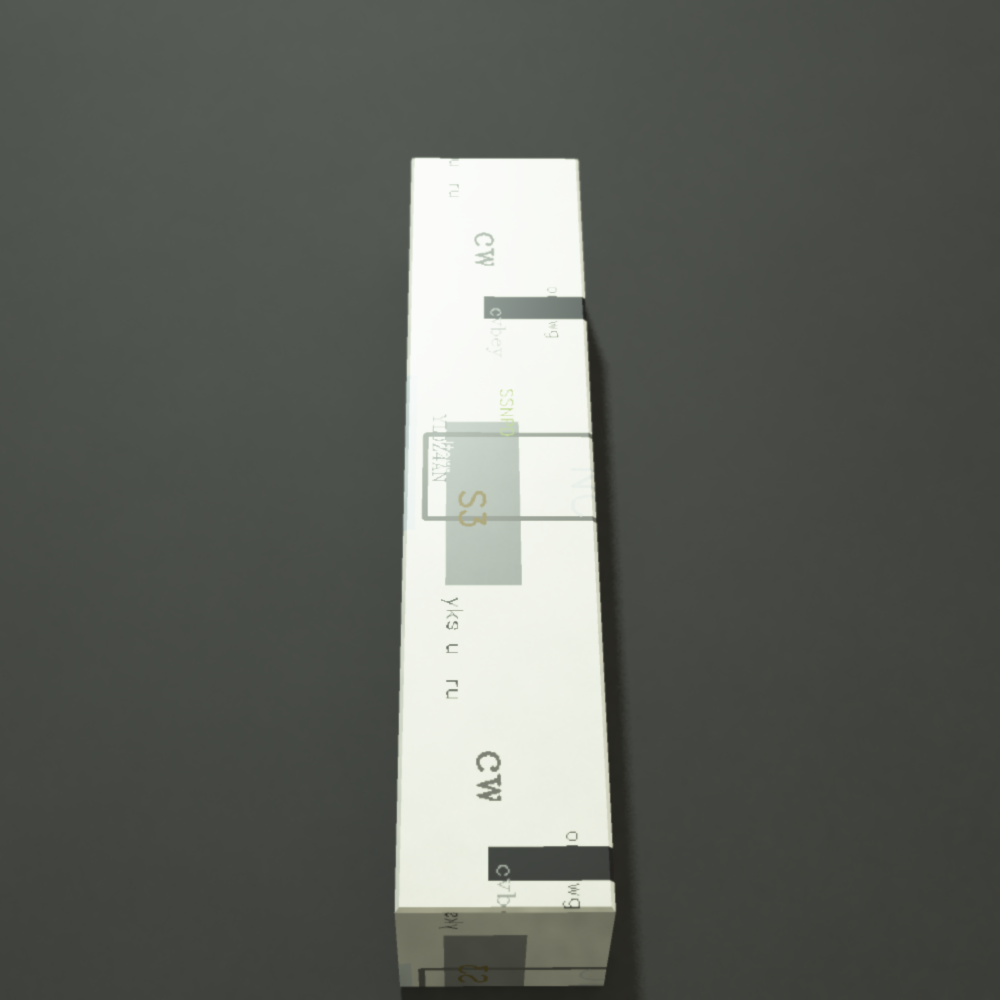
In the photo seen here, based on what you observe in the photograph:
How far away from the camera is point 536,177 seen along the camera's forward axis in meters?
0.46

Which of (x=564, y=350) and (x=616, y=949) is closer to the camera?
(x=616, y=949)

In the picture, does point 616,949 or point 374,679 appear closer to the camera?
point 616,949

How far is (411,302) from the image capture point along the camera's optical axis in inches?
17.03

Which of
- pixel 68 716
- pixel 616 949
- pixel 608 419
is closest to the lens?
pixel 616 949

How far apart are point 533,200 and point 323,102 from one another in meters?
0.10

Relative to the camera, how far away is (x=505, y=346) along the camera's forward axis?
42.5 centimetres

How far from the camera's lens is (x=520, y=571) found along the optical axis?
0.39 metres

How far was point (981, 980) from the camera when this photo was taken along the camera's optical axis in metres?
0.38

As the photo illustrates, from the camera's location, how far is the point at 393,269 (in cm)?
49.0

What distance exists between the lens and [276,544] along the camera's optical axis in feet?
1.44

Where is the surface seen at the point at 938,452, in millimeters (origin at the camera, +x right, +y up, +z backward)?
(107, 12, -458)

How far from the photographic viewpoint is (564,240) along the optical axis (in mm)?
444

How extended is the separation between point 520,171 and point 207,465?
10.4cm

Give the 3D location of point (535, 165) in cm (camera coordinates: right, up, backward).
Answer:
(0.9, 8.2, -45.9)

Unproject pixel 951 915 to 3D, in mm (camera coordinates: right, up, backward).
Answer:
(93, -86, -388)

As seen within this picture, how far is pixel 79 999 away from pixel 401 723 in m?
0.09

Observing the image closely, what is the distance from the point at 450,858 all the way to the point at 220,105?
0.26 metres

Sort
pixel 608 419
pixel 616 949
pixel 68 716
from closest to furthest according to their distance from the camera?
pixel 616 949 → pixel 68 716 → pixel 608 419

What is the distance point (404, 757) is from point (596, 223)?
189mm

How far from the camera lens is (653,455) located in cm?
45.6

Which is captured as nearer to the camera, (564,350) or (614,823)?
(614,823)

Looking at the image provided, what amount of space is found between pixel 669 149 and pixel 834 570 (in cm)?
14.2
